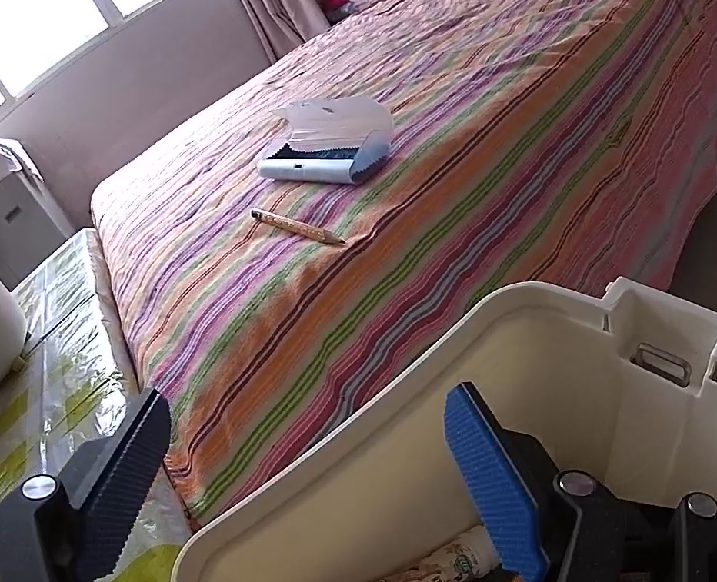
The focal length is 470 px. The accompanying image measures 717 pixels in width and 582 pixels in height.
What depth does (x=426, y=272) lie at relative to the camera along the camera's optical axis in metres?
0.33

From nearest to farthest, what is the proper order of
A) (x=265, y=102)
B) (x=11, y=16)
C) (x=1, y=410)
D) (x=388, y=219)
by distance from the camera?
(x=388, y=219) < (x=1, y=410) < (x=265, y=102) < (x=11, y=16)

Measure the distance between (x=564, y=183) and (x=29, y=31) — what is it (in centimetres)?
285.0

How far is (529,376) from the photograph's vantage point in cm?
22.3

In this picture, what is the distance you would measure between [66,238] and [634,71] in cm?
219.3

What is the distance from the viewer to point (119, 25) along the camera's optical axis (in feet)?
7.02

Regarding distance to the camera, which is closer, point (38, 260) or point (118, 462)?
point (118, 462)

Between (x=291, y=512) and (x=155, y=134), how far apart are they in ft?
8.89

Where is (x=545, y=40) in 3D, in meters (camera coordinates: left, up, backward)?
(-0.229, 0.290, -0.471)

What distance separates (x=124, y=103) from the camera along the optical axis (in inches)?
90.20

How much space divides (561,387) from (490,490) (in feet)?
0.51

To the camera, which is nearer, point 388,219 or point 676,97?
point 388,219

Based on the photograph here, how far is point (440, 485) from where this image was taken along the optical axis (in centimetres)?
22.1

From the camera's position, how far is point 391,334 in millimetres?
320

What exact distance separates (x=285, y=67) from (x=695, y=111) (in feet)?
3.42

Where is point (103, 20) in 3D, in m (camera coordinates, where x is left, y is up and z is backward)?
(1.444, 1.572, -2.117)

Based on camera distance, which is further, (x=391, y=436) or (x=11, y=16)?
(x=11, y=16)

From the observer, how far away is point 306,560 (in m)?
0.20

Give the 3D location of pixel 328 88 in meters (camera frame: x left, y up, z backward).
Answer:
(0.044, 0.334, -0.729)

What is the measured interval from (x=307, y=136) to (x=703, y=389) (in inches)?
16.20

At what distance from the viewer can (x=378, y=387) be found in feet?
1.04

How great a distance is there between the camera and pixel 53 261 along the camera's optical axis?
843mm

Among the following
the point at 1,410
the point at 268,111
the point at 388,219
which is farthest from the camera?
the point at 268,111
